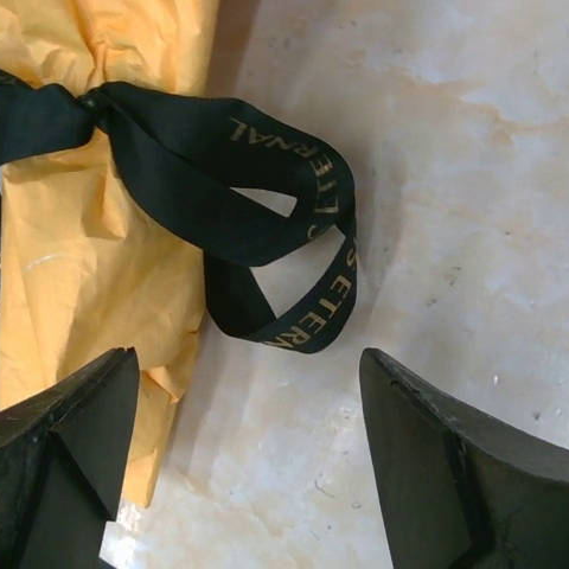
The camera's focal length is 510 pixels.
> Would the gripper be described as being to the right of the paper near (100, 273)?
yes
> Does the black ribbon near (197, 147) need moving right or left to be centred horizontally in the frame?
right
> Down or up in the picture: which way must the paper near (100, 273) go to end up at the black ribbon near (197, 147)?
up
